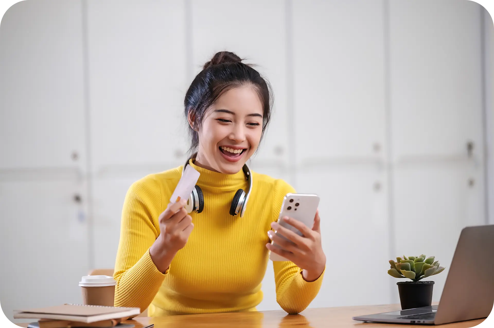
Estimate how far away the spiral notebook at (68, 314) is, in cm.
257.0
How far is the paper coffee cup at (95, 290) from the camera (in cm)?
269.2
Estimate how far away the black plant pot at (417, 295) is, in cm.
280.8
